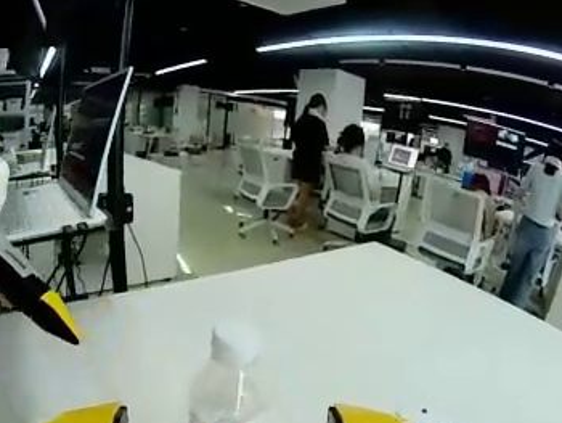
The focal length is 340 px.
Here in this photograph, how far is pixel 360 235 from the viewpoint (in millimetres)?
2891

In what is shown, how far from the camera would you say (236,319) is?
0.53 meters

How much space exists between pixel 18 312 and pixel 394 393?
0.60m

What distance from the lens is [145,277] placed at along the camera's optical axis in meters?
1.98

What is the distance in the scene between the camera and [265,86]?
5.60m

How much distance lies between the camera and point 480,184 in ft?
8.66

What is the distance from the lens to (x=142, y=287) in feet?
6.72

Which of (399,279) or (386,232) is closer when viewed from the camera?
(399,279)

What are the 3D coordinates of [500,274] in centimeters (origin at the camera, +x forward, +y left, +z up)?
(248.4, -194.2, -45.9)

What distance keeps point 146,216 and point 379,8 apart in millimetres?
3482

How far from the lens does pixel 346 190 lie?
2943 millimetres

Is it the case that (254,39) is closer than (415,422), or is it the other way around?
(415,422)

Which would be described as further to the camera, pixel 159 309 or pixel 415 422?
pixel 159 309

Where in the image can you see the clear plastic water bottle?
[223, 410]

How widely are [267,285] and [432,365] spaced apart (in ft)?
1.18

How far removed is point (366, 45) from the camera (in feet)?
16.05

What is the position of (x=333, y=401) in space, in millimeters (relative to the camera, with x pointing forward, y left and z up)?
(378, -74, -234)

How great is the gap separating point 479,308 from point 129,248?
1859 millimetres
